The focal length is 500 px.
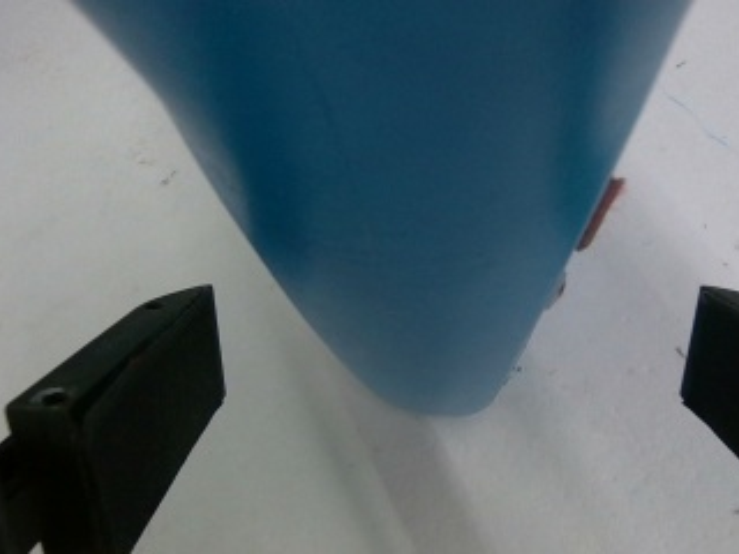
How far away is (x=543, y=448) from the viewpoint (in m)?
0.145

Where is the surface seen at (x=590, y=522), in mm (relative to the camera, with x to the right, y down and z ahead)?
(62, 70, 137)

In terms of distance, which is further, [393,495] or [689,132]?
[689,132]

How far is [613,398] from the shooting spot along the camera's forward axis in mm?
147

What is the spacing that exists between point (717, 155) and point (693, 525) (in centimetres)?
12.2

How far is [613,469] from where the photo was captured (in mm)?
140

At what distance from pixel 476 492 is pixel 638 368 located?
6.2 cm

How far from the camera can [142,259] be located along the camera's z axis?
0.620 ft

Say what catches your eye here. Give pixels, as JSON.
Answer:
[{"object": "bottle", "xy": [402, 197]}]

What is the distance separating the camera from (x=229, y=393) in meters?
0.166

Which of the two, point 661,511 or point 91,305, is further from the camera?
point 91,305

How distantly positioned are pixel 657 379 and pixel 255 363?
0.416 feet

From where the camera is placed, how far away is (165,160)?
8.00 inches

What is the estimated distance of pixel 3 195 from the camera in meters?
0.209

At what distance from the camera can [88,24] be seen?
23.3 centimetres

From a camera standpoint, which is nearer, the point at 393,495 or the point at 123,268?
the point at 393,495

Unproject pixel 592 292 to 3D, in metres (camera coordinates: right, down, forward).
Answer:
(0.073, 0.005, 0.159)

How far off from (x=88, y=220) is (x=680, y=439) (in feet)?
0.713
